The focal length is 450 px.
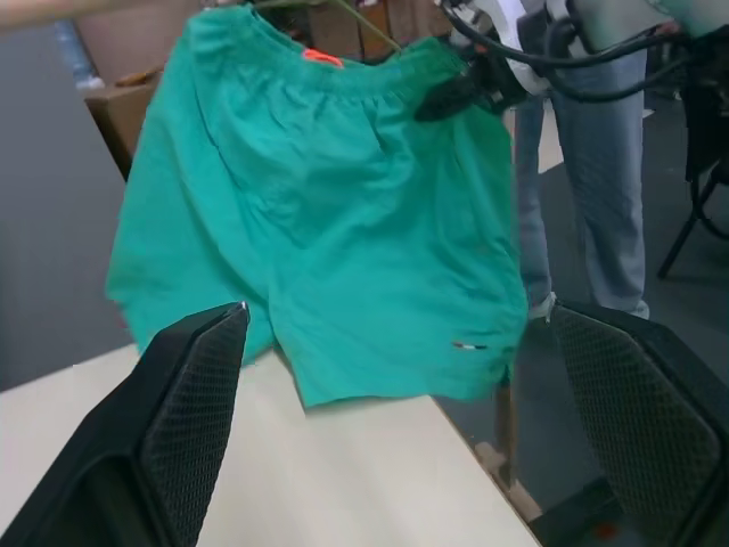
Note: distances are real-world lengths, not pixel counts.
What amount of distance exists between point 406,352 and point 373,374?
0.112ft

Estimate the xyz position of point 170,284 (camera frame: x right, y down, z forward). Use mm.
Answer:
(-169, 8, 388)

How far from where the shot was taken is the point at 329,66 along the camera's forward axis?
1.259 feet

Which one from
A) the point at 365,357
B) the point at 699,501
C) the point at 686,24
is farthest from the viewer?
the point at 365,357

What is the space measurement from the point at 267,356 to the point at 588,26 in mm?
359

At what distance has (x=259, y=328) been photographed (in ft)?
1.33

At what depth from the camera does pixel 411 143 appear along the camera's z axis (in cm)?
39.8

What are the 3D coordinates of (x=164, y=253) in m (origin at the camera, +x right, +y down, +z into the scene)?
(-0.172, -0.019, 0.384)

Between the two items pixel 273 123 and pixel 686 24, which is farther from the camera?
pixel 273 123

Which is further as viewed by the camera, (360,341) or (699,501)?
(360,341)

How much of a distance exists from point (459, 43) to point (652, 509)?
0.35m

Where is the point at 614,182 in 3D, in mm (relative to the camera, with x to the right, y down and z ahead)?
(538, -201, 969)

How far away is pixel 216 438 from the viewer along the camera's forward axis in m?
0.08

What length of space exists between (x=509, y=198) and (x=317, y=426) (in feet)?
0.82

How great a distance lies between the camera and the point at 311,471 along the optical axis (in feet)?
1.02

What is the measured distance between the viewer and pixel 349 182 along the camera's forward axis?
40.5 cm

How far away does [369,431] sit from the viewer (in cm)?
32.7

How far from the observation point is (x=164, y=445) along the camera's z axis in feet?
0.21

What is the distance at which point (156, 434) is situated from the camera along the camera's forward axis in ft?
0.20

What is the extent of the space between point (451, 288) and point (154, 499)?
369mm

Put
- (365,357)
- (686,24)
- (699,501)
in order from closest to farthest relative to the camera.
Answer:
(699,501) < (686,24) < (365,357)

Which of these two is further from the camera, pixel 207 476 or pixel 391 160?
pixel 391 160

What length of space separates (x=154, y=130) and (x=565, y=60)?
12.55 inches
